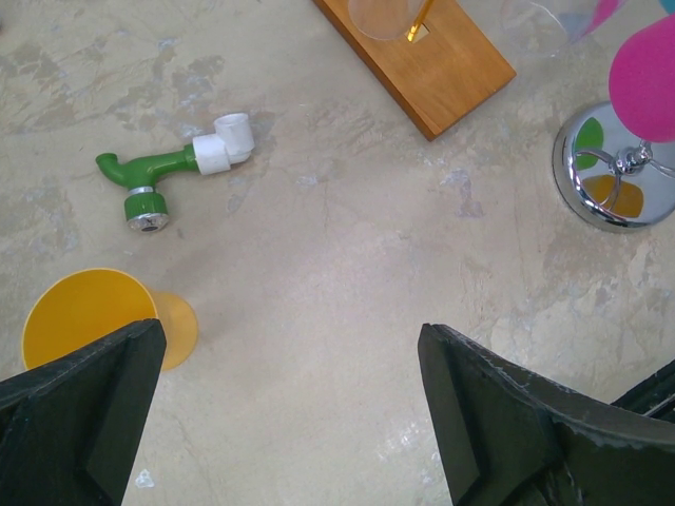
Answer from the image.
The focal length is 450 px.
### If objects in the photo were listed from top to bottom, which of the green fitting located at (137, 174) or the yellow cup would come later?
the yellow cup

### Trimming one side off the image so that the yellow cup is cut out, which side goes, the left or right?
left

